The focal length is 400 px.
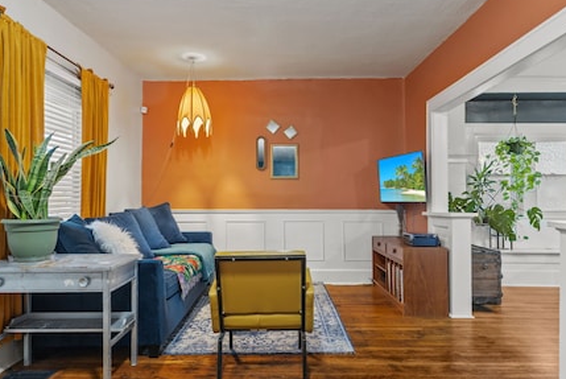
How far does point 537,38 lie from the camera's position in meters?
2.50

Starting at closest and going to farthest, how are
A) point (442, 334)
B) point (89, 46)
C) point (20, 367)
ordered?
1. point (20, 367)
2. point (442, 334)
3. point (89, 46)

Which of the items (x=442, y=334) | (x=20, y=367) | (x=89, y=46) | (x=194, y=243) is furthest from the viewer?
(x=194, y=243)

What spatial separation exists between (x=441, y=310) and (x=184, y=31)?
3601 mm

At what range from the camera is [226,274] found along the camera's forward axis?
2365 mm

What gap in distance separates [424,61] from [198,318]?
371 cm

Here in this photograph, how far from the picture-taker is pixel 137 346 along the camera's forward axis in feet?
9.14

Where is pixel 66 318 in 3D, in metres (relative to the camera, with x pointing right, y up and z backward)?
(-1.44, -0.86, -2.62)

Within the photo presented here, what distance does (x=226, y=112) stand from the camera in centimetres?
541

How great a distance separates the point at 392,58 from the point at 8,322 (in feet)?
14.3

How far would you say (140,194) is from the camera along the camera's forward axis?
5397 mm

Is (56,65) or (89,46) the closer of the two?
(56,65)

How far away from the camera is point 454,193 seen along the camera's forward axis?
4.92 metres

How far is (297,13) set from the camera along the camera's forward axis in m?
3.43

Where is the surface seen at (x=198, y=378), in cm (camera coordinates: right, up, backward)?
(-53, -118, -248)

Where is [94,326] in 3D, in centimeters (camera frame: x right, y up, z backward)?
(-115, -84, -242)

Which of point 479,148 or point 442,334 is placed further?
point 479,148

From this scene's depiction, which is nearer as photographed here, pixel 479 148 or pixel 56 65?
pixel 56 65

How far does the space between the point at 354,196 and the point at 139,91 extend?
318cm

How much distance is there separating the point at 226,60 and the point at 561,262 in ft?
12.2

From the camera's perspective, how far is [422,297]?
384cm

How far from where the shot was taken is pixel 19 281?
7.23ft

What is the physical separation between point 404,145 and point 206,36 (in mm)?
2892
